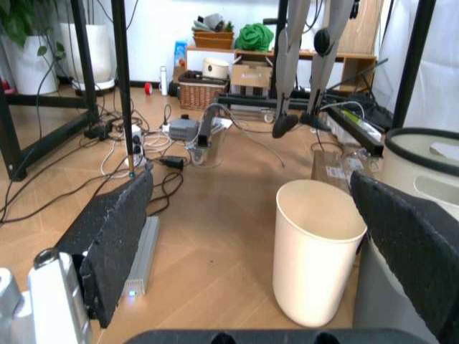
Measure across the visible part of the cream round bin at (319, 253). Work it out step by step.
Real span ≈ 18.9 cm
Opposite edges: (274, 251), (355, 255)
Span in the image = √((355 - 274)² + (255 - 251)²) = 81 px
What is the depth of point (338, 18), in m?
1.02
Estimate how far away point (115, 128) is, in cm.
166.3
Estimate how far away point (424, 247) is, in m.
0.08
